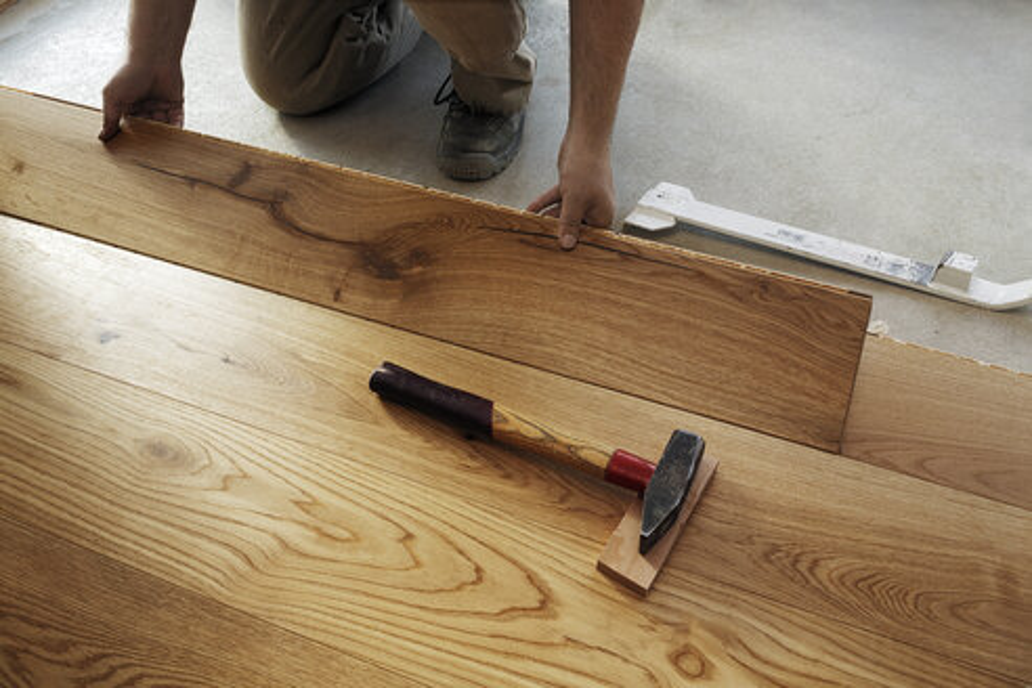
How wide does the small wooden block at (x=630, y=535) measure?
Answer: Approx. 0.044 m.
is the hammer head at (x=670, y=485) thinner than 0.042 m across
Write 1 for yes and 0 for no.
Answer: 1
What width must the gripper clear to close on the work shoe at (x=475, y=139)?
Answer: Approx. 0.103 m.
